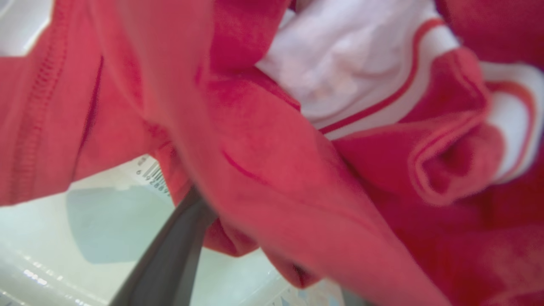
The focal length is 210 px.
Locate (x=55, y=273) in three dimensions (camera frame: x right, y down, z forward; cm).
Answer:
(-12.9, 7.6, 11.3)

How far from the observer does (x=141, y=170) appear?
11.2cm

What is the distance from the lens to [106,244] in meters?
0.120

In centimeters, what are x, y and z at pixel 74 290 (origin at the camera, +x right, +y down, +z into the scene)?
(-12.0, 8.8, 11.6)

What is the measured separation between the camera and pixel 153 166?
11.3cm

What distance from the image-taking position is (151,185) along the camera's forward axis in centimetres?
11.5

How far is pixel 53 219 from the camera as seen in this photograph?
4.34 inches

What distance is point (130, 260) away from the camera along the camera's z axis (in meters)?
0.124

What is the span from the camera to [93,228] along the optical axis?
116 mm

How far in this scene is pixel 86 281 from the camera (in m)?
0.120

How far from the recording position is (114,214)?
11.6 centimetres

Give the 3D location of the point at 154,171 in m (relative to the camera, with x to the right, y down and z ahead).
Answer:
(-0.065, 0.014, 0.114)
